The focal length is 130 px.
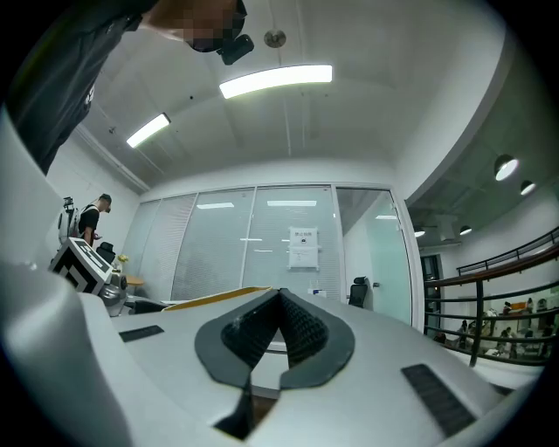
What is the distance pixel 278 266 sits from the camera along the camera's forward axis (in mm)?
1380

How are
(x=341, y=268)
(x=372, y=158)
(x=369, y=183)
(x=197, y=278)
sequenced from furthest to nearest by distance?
(x=372, y=158), (x=369, y=183), (x=197, y=278), (x=341, y=268)

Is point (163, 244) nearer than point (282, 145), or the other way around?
point (163, 244)

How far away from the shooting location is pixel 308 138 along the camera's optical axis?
7.172ft

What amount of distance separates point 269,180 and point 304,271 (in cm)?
133.3

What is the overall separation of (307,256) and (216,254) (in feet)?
3.590

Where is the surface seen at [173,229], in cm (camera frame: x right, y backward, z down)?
(-173.5, -179.8, 7.7)

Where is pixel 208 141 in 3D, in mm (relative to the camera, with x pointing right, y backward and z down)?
(-1508, -2296, -1722)

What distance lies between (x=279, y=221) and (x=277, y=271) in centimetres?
59.2

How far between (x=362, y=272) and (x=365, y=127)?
2.710m

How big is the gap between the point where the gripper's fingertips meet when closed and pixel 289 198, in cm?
165.5

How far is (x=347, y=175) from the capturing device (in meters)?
1.754

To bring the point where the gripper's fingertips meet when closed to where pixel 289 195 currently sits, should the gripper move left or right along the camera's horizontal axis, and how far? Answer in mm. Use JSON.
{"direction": "right", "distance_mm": 124}

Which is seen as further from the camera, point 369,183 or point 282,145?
point 282,145

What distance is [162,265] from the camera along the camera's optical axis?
156.9 cm

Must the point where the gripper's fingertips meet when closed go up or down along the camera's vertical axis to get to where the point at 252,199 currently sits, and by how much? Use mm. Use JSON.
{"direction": "up", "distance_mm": 396}

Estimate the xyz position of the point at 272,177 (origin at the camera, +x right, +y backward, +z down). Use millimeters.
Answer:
(-128, -1900, -695)

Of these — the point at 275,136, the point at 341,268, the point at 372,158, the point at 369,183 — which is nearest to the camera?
the point at 341,268

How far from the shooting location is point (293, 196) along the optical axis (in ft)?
5.617

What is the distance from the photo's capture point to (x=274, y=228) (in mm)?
1563

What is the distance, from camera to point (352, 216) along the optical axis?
83.82 inches

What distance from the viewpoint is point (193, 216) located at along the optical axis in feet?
5.978

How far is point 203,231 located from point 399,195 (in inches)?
112.44

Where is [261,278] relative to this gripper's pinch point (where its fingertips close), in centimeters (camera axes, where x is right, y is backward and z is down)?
(-19.8, -124.4, 53.2)

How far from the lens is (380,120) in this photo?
1.651 metres

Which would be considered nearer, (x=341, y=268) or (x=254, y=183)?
(x=341, y=268)

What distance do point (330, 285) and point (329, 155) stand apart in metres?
1.916
